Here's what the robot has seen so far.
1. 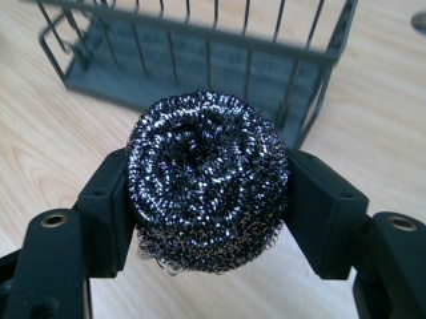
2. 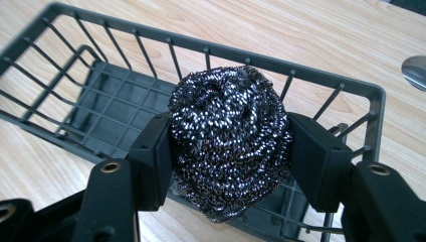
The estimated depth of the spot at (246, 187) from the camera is 0.085 m.
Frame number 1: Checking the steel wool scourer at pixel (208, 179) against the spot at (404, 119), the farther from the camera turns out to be the spot at (404, 119).
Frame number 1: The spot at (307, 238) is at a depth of 0.088 m.
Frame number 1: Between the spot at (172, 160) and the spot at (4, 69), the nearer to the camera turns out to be the spot at (172, 160).
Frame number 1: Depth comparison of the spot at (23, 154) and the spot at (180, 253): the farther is the spot at (23, 154).
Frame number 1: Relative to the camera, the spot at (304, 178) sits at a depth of 0.089 m.
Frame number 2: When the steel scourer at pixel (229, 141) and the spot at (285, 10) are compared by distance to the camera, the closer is the steel scourer at pixel (229, 141).
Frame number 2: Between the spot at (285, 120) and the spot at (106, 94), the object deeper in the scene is the spot at (106, 94).
